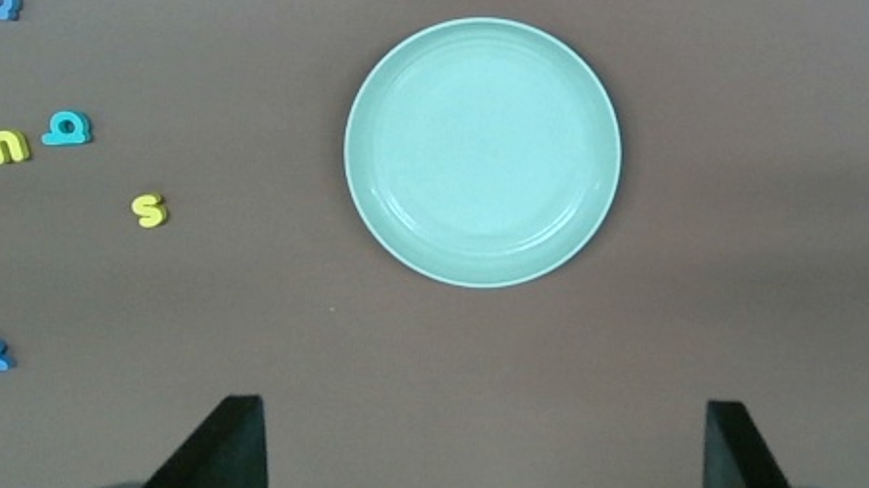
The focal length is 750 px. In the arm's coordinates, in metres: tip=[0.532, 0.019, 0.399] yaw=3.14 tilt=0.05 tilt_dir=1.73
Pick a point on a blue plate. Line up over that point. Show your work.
Blue plate: at (483, 147)
Going straight down, the gripper lands at: (517, 137)
Offset right in the image ≈ -0.025 m
Offset up in the image ≈ -0.008 m
Image right, in the arm's axes = (cos(yaw), sin(yaw)) = (cos(3.14), sin(3.14)) = (-1.000, 0.002)
Image up, in the arm's axes = (-sin(yaw), cos(yaw)) = (-0.002, -1.000)
Move = offset right · image right + offset up · image up = -0.025 · (-1.000, 0.002) + (-0.008) · (-0.002, -1.000) = (0.025, 0.008) m
Target = tip + move = (0.532, 0.019) + (0.025, 0.008) = (0.557, 0.027) m
Distance to move = √(0.025² + 0.008²) = 0.026 m
Lined up before moving (within 0.02 m)? 0.026 ≥ 0.02, so no
